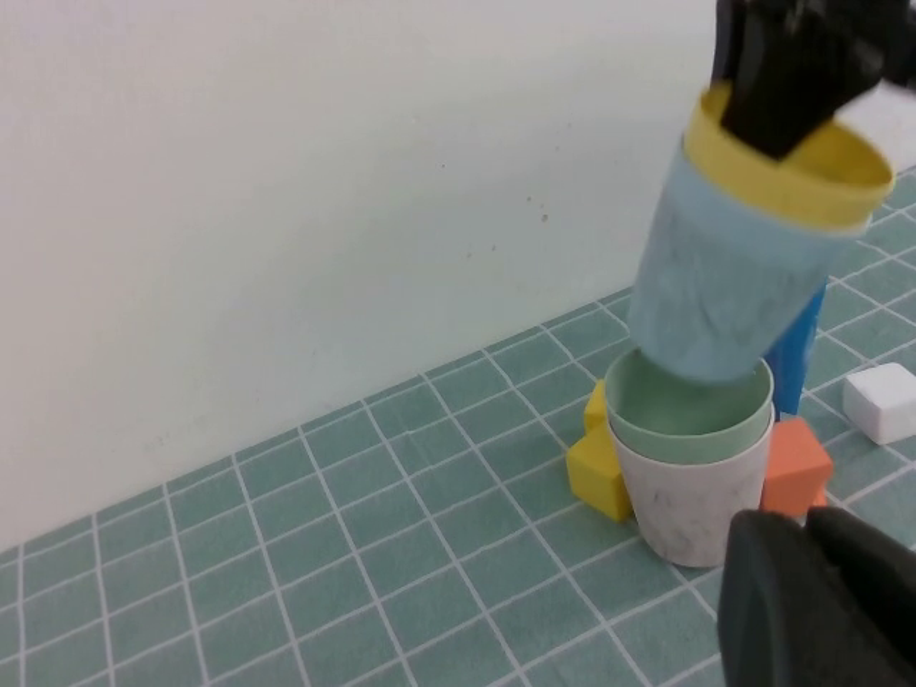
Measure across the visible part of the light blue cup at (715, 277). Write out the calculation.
Actual size ≈ 7.0 cm
Edge pixels: (646, 247), (798, 313)
Size in pixels = √((798 − 646)² + (313 − 247)²) = 166 px
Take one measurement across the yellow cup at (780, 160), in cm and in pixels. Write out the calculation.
Actual size ≈ 7.8 cm
Edge pixels: (688, 128), (885, 197)
Size in pixels = √((885 − 688)² + (197 − 128)²) = 209 px
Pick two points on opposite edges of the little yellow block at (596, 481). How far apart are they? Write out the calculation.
Actual size ≈ 4.6 cm
Edge pixels: (583, 437), (606, 514)
Size in pixels = √((606 − 583)² + (514 − 437)²) = 80 px
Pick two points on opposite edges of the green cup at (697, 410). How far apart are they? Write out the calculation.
Actual size ≈ 7.7 cm
Edge pixels: (606, 402), (769, 417)
Size in pixels = √((769 − 606)² + (417 − 402)²) = 164 px
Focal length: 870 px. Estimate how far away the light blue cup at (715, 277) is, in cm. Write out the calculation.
Depth = focal length × actual size ÷ size in pixels = 870 × 7.0 ÷ 166 = 36.7 cm
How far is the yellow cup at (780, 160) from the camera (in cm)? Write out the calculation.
Depth = focal length × actual size ÷ size in pixels = 870 × 7.8 ÷ 209 = 32.5 cm
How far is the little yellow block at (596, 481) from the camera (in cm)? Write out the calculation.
Depth = focal length × actual size ÷ size in pixels = 870 × 4.6 ÷ 80 = 50.0 cm
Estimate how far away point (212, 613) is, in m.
0.513
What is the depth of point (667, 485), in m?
0.423
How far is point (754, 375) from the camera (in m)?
0.434
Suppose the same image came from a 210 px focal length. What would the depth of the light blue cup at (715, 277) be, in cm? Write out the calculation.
Depth = focal length × actual size ÷ size in pixels = 210 × 7.0 ÷ 166 = 8.9 cm
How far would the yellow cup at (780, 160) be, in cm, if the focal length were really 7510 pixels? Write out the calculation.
Depth = focal length × actual size ÷ size in pixels = 7510 × 7.8 ÷ 209 = 280.3 cm
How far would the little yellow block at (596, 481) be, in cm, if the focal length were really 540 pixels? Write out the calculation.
Depth = focal length × actual size ÷ size in pixels = 540 × 4.6 ÷ 80 = 31.1 cm
